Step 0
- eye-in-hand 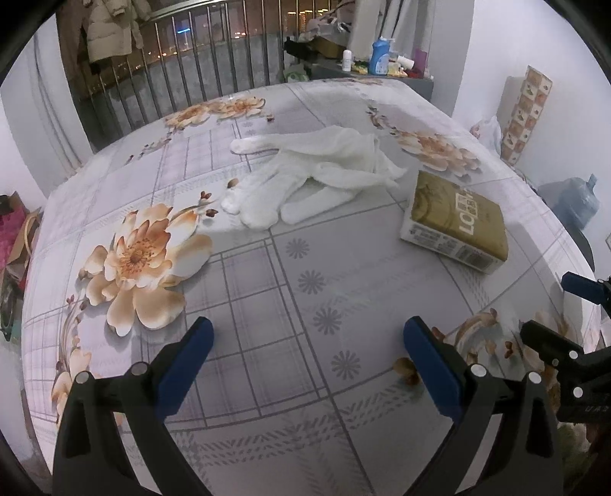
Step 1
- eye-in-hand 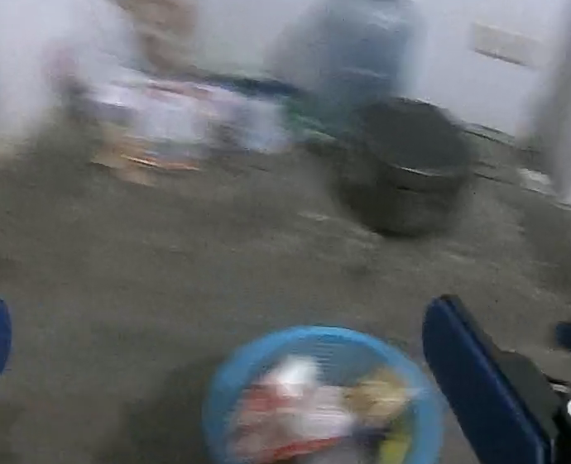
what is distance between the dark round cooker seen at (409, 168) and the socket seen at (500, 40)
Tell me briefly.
About 25 inches, straight-line.
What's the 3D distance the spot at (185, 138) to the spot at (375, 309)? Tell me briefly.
It comes to 24 inches.
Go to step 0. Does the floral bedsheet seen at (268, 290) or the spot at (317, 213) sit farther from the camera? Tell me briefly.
the spot at (317, 213)
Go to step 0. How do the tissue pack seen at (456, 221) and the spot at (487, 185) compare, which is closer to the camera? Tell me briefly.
That's the tissue pack seen at (456, 221).
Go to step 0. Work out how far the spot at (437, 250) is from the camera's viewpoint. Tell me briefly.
The depth is 6 inches.
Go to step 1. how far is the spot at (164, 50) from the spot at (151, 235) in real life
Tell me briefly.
Straight line: 27 inches.
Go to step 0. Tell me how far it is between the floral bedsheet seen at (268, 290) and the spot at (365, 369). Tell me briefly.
That's roughly 3 inches.
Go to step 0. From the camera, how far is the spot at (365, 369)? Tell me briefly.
Its depth is about 4 inches.
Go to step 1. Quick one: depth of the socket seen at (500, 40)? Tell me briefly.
Maybe 52 inches.
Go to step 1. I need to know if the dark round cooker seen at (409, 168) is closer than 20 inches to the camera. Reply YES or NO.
NO.
